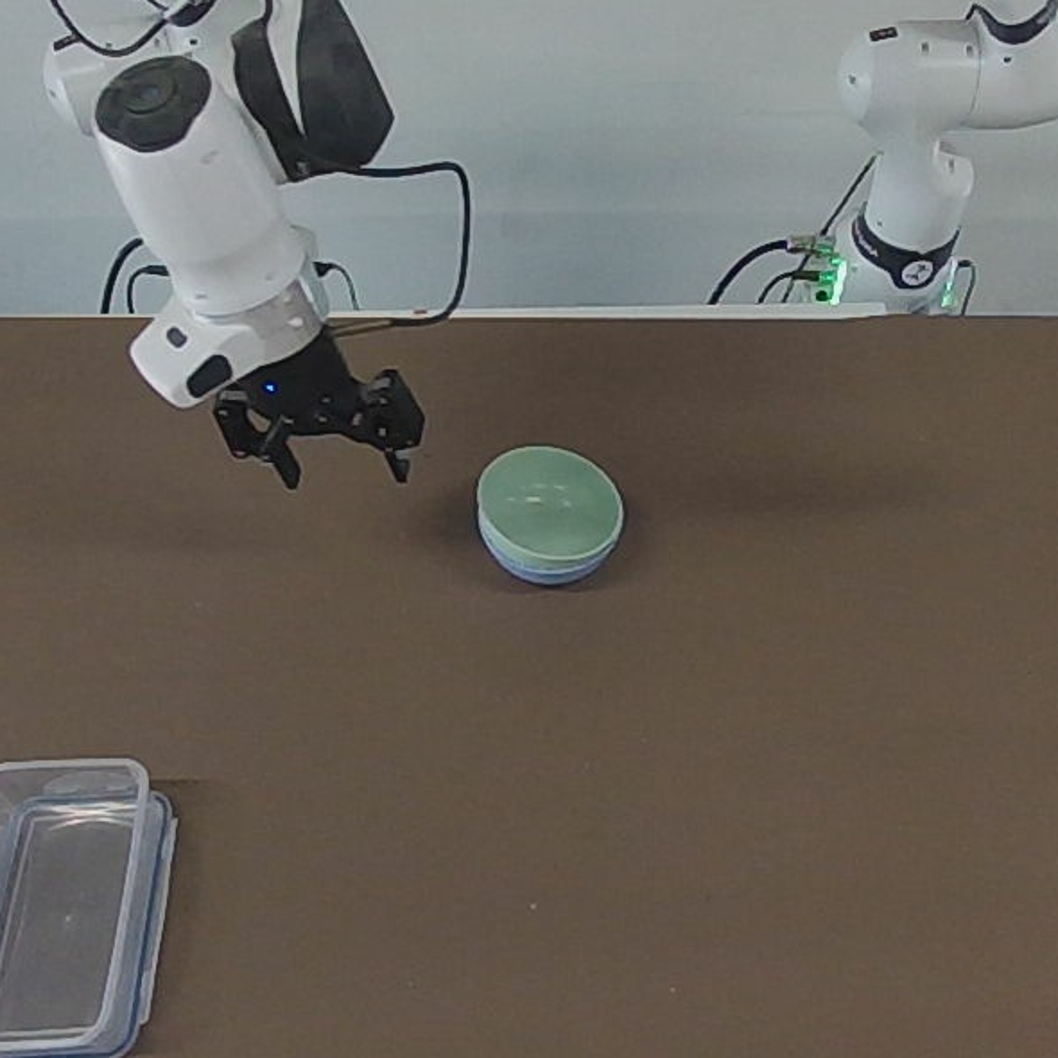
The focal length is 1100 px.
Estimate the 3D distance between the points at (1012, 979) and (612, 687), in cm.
38.8
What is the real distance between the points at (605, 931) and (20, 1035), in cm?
43.6
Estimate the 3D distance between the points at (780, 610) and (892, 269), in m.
0.514
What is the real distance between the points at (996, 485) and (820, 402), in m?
0.199
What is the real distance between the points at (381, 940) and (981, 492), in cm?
71.3
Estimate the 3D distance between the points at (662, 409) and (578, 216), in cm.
85.4
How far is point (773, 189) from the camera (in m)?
1.879
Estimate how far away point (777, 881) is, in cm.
88.1
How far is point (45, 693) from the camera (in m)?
0.966
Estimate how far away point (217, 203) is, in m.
0.643
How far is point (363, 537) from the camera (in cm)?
106.9
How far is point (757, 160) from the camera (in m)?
1.834
